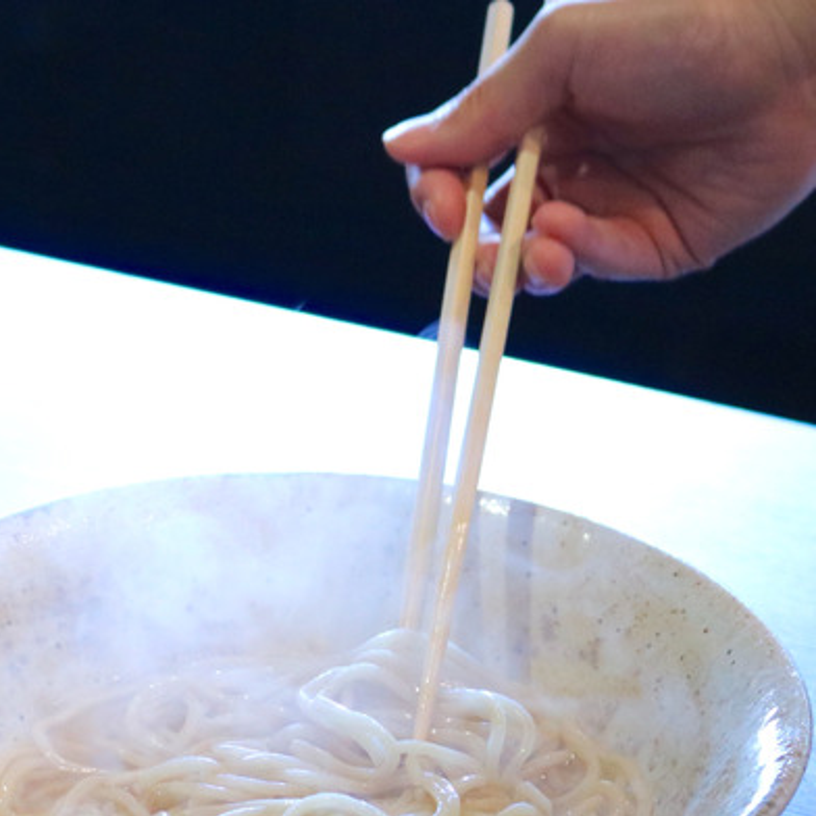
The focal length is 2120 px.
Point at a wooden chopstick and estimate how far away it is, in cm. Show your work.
Pixel: (477, 417)
Edge pixels: (419, 737), (531, 130)
Span in the image = √((531 - 419)² + (737 - 130)²) = 617 px
Physical span ≈ 14.5 cm
Distance from the camera = focal length × physical span / span in the image = 2120 × 14.5 / 617 = 49.8 cm
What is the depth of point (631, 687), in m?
0.484
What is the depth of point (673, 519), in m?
0.648
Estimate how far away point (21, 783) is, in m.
0.466
